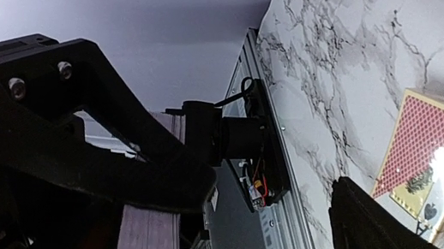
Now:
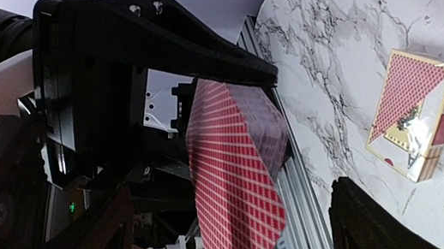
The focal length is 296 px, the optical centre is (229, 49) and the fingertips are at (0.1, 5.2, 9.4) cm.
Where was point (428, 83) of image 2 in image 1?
out of view
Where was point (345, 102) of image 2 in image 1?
[349, 141]
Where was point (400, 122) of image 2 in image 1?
[410, 183]
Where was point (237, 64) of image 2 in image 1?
[145, 180]
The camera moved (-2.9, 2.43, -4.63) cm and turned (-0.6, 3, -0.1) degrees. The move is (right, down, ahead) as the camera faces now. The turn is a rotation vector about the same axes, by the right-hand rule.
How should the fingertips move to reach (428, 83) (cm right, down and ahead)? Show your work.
Match in image 1: out of view, so can't triangulate
Depth ~ 17.9 cm
Right of the camera ~ 14.3 cm
Down from the camera ~ 2.5 cm
From the fingertips = (right, down, depth) - fingertips = (14.3, 2.5, 17.9) - (0.1, 5.2, 9.4) = (14.2, -2.7, 8.5) cm
If I closed now, would that point be between the fingertips? no
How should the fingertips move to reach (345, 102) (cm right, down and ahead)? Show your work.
Match in image 1: (349, 141)
Lens distortion: too large to triangulate
Depth ~ 29.6 cm
Right of the camera ~ 12.4 cm
Down from the camera ~ 5.7 cm
From the fingertips = (right, down, depth) - fingertips = (12.4, 5.7, 29.6) - (0.1, 5.2, 9.4) = (12.3, 0.5, 20.2) cm
If I closed now, would that point be between the fingertips? no
